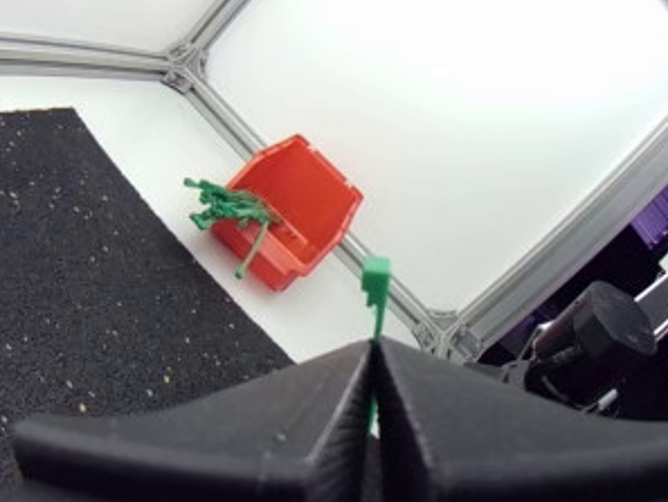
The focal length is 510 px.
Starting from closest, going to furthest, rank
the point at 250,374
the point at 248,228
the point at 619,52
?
1. the point at 250,374
2. the point at 248,228
3. the point at 619,52

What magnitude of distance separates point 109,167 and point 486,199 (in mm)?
596

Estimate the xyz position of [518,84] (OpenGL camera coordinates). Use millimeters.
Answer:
(303, 273, -771)

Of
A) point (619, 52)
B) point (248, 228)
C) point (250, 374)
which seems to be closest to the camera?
point (250, 374)

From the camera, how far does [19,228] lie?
37.9cm

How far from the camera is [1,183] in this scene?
1.286ft

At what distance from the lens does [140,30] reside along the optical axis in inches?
29.13

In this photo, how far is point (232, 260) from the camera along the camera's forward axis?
0.63m

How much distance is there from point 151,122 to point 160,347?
0.42 m

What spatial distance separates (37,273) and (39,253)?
2.3cm

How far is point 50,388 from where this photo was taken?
310mm

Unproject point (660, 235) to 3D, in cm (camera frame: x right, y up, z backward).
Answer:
(175.5, 5.7, -235.6)

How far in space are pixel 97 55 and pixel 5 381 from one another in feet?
1.76

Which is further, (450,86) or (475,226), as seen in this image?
(475,226)

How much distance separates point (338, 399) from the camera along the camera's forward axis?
0.07 metres

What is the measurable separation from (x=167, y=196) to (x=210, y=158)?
19.1 cm

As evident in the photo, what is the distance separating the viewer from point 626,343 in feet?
0.95

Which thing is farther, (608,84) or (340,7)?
(340,7)

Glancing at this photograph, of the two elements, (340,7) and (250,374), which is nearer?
(250,374)

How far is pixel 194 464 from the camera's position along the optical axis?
0.131 ft

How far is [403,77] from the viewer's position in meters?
0.82

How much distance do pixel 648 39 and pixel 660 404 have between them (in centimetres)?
111.5

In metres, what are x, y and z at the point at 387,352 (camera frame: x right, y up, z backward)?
(0.010, -0.019, -0.094)
